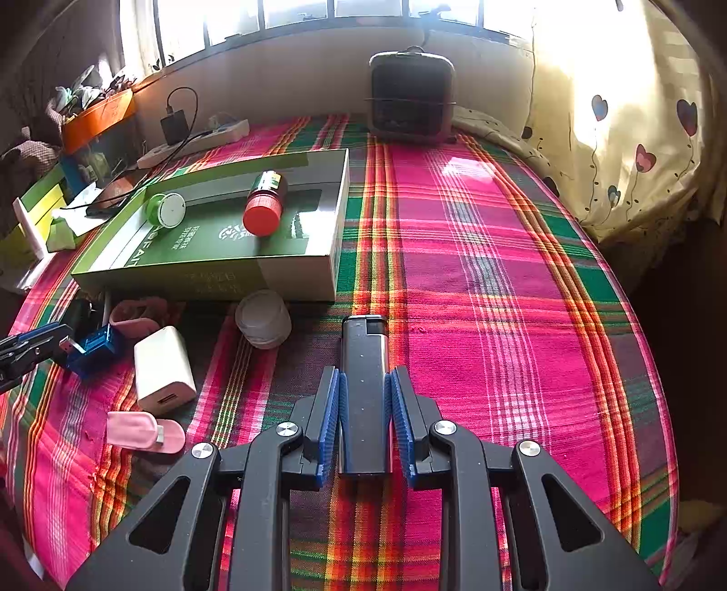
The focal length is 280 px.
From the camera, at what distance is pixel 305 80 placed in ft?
1.355

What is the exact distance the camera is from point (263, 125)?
462mm

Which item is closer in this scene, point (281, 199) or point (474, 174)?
point (281, 199)

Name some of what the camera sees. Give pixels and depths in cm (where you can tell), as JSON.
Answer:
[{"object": "red-capped bottle", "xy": [264, 204], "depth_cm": 18.1}, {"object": "blue drive", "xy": [92, 348]}, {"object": "green spool", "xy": [166, 210], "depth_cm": 20.9}]

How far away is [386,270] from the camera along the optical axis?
17.6 cm

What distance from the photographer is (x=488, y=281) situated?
6.64 inches

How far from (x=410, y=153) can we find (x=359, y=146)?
68 millimetres

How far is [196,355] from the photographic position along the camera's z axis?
0.141m

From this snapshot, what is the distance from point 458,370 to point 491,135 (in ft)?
1.365

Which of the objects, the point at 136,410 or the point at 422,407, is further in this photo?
the point at 136,410

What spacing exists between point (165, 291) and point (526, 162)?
0.468m

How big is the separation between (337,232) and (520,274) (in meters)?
0.128

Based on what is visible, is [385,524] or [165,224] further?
[165,224]

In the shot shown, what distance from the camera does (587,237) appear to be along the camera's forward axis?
0.205 meters

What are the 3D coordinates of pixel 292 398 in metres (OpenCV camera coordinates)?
(-0.033, 0.045, 0.126)

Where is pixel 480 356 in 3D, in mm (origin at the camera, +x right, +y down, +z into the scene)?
(62, 27, 135)

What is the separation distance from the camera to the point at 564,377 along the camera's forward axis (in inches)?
4.84

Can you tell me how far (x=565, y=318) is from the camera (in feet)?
0.484
